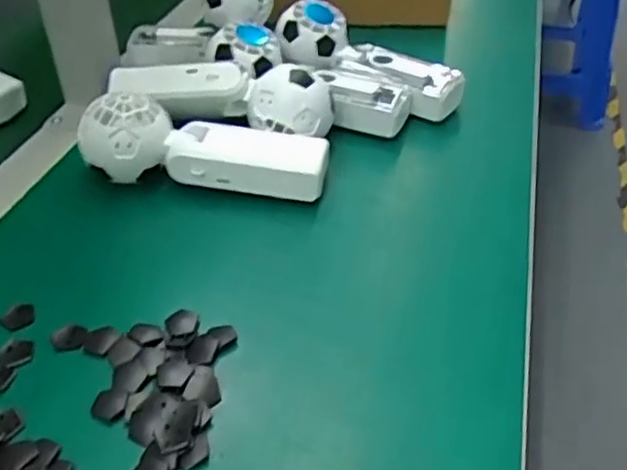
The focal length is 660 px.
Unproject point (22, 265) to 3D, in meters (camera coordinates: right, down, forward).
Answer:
(-0.212, 0.022, 0.482)

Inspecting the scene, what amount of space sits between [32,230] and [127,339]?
16.5 cm

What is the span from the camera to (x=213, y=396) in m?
0.339

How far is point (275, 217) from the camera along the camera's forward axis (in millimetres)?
473

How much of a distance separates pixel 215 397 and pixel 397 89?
30.7 centimetres

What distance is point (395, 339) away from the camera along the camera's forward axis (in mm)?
522

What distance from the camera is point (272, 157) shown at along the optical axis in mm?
452

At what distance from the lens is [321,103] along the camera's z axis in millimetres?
481

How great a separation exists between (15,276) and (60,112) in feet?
0.501

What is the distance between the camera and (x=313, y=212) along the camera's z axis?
1.531ft

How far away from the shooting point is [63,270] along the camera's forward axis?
19.31 inches

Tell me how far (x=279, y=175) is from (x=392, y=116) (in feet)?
0.389

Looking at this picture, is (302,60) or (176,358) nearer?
(176,358)

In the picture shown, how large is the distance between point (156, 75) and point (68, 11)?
0.091 m

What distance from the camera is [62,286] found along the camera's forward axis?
494 mm

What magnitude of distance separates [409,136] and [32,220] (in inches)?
11.58

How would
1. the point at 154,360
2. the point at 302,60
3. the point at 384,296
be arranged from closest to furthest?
1. the point at 154,360
2. the point at 384,296
3. the point at 302,60

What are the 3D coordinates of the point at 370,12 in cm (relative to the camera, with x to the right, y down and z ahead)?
(6.0, -23.5, 70.0)

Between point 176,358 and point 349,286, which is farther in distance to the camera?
point 349,286

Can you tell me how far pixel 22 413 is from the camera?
332 millimetres

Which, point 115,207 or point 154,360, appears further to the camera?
point 115,207

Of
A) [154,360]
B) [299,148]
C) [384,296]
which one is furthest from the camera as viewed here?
[384,296]

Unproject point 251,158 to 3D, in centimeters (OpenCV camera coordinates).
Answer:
(-4.2, -5.2, 45.1)
